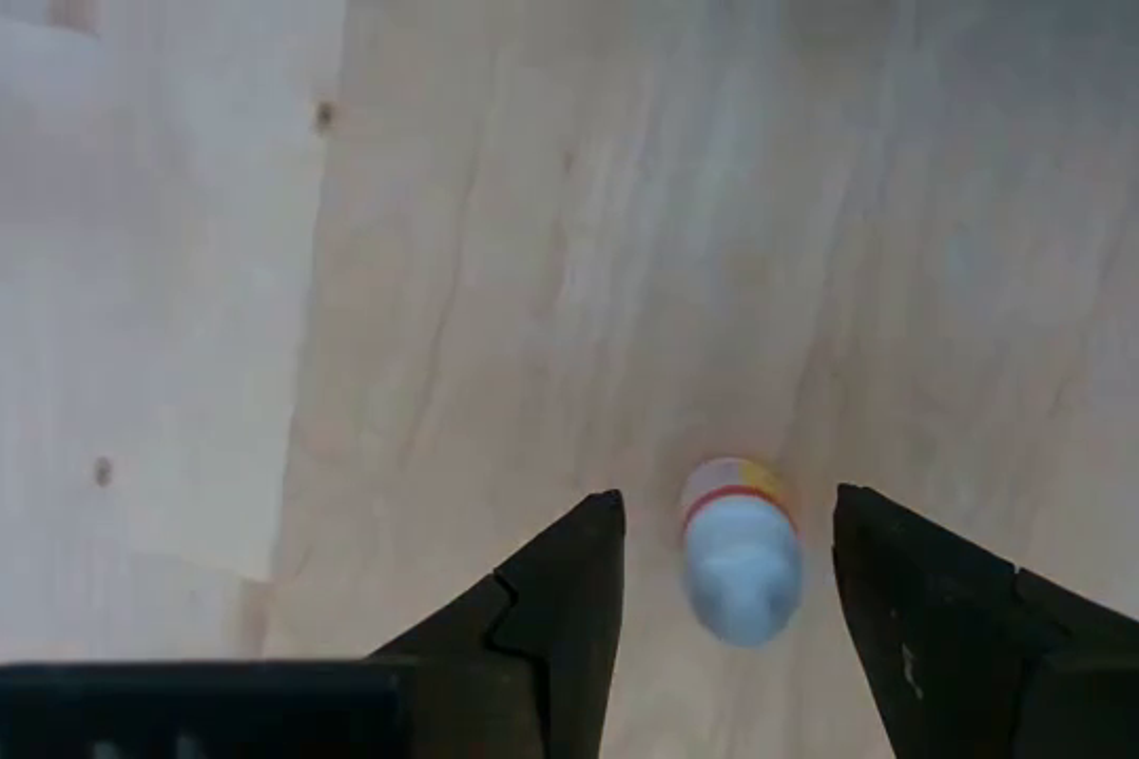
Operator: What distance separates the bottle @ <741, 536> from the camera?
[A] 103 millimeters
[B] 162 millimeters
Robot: [A]
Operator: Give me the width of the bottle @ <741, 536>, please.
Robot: 18 millimeters
